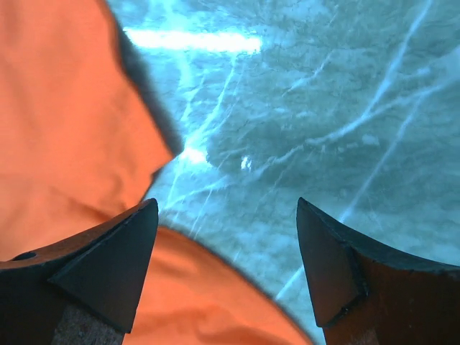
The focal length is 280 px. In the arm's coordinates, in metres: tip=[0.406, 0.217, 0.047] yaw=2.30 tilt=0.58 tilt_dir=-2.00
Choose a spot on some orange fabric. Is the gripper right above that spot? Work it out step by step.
Orange fabric: at (83, 149)
Spot straight below the gripper: (242, 181)
Error right in the picture ≈ -0.116 m
Error up in the picture ≈ 0.014 m
Picture right, in the arm's axes = (cos(yaw), sin(yaw)) = (cos(2.30), sin(2.30)) = (-0.666, 0.746)
Picture up, in the arm's axes = (-sin(yaw), cos(yaw)) = (-0.746, -0.666)
Move = error right × picture right + error up × picture up = -0.116 × (-0.666, 0.746) + 0.014 × (-0.746, -0.666) = (0.067, -0.096) m
New position = tip + move = (0.406, 0.217) + (0.067, -0.096) = (0.473, 0.121) m
Distance to move = √(0.067² + (-0.096)²) = 0.117 m
Lined up (within 0.02 m)? 0.117 ≥ 0.02, so no
